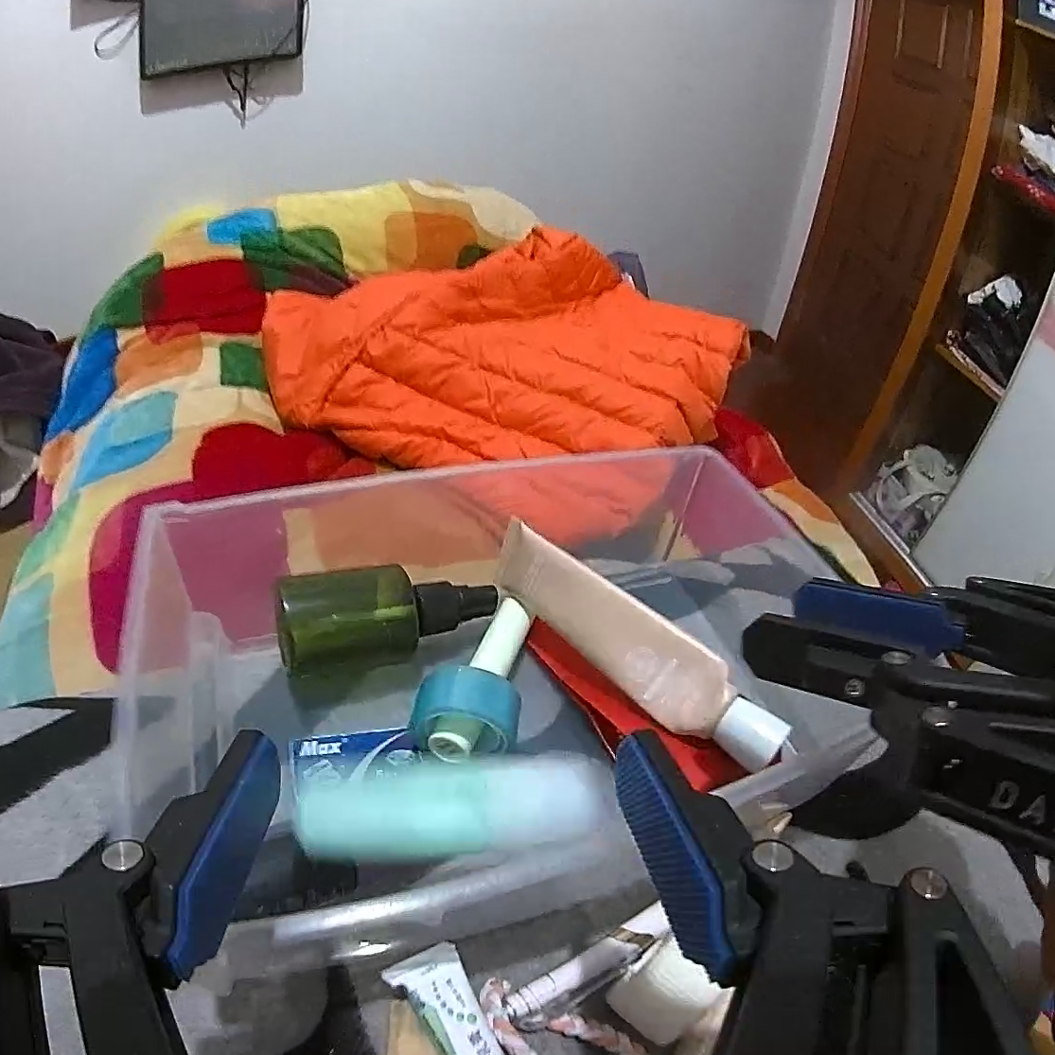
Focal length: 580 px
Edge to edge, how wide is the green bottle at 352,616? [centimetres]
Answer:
Roughly 4 cm.
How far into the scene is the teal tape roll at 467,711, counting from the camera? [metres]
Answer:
Roughly 0.19 m.
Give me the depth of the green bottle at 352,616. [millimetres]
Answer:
Roughly 223 mm.
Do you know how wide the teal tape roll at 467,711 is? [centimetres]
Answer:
Roughly 4 cm.
